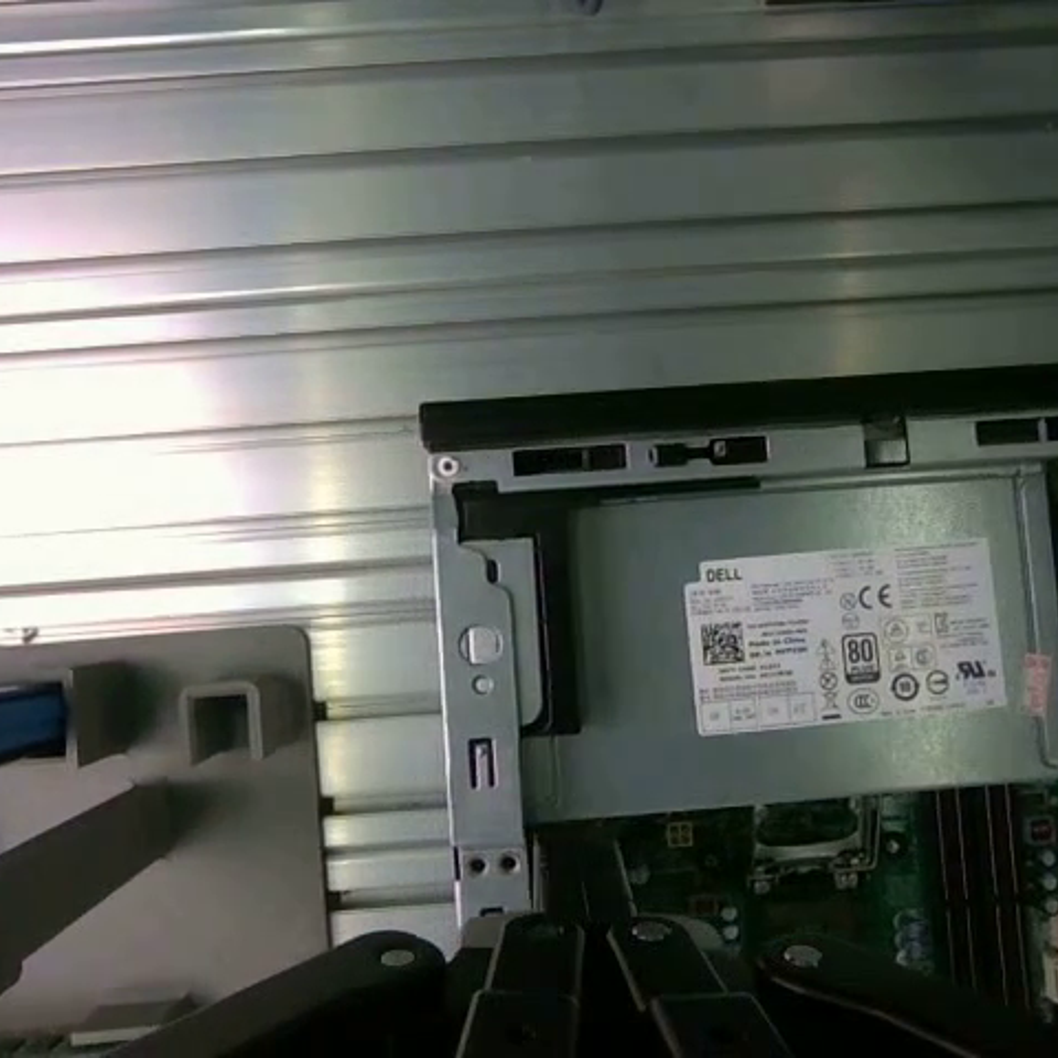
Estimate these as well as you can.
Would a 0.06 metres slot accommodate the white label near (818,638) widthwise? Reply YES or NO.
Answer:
YES.
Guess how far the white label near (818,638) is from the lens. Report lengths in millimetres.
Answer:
214 millimetres from the camera.
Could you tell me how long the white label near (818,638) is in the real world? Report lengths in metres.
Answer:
I make the white label near (818,638) about 0.076 metres.
